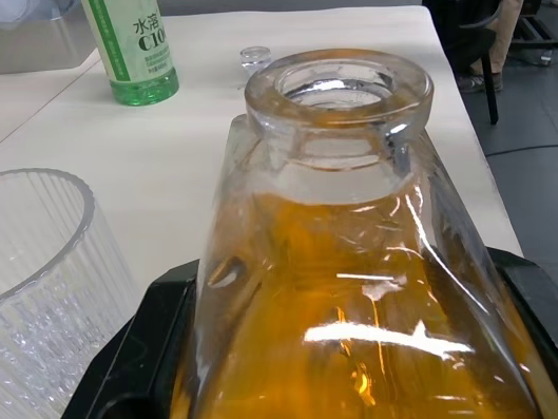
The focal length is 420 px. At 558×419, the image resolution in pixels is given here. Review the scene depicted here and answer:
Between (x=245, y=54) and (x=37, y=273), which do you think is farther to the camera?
(x=245, y=54)

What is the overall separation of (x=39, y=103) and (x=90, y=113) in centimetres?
6.7

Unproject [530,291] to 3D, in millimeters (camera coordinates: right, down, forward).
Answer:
(41, 13, 65)

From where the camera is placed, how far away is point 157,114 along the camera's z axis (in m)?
0.38

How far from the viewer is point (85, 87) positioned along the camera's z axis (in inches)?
17.21

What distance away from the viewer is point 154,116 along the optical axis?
1.225ft

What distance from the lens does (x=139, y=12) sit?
0.35 meters

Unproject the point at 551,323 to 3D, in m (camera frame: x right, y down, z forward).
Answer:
(0.041, 0.017, 0.060)

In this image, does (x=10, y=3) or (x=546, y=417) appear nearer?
(x=546, y=417)

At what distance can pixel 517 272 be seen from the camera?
6.9cm

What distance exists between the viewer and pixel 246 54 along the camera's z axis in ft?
1.46

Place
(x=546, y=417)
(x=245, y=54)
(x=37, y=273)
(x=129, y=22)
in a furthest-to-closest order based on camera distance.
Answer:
(x=245, y=54) → (x=129, y=22) → (x=37, y=273) → (x=546, y=417)

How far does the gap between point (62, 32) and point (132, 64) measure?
0.526 ft

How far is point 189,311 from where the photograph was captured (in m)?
0.07

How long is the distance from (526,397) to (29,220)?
0.15m

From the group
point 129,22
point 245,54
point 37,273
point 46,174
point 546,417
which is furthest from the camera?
point 245,54

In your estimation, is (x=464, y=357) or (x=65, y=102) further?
(x=65, y=102)

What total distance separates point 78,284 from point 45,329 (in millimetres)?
14

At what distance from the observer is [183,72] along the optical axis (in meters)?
0.45

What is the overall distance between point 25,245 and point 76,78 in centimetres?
36.7

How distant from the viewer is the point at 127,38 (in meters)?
0.35

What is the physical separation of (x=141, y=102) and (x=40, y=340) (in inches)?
12.41

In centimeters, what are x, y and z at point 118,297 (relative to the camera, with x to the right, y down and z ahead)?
(-5.1, 2.8, 13.2)
